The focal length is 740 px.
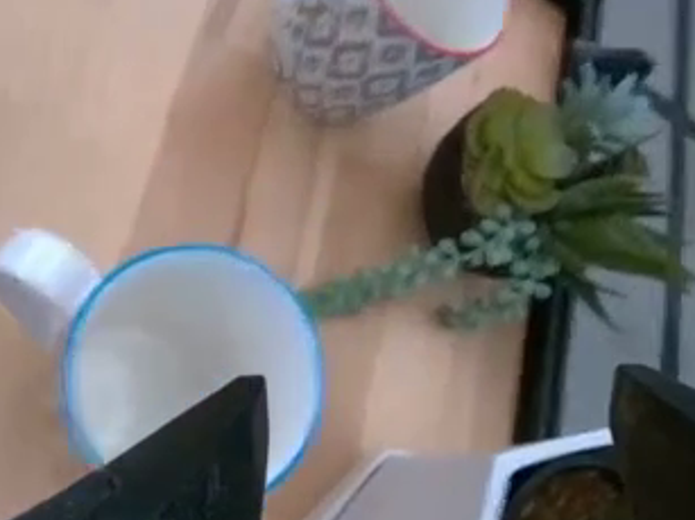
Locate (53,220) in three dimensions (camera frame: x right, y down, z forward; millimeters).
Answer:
(-126, -17, 318)

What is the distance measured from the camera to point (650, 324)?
1928 mm

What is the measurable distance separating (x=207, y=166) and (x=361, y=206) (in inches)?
3.47

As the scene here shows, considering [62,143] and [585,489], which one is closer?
[585,489]

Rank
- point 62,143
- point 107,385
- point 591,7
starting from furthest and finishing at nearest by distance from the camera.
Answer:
point 591,7, point 62,143, point 107,385

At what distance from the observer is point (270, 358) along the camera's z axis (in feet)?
0.823

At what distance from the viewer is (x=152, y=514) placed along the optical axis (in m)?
0.066

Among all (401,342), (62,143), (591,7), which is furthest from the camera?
(591,7)

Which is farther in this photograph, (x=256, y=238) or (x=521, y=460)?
(x=256, y=238)

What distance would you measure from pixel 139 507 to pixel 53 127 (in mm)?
296

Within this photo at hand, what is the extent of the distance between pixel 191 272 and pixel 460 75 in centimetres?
29.0

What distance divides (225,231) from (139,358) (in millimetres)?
135

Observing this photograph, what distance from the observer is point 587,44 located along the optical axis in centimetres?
50.2

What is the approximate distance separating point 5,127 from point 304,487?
209 millimetres

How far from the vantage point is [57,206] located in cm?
32.1

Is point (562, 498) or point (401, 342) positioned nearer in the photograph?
point (562, 498)

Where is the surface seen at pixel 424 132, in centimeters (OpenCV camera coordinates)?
(4.6, -7.6, 44.1)

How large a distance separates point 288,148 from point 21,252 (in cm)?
19.1

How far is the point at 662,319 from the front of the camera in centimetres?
196.4

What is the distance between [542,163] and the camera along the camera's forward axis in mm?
364

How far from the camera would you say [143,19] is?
36.6cm

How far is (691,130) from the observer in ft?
7.491

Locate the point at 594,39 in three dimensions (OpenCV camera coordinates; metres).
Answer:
(0.173, -0.155, 0.520)
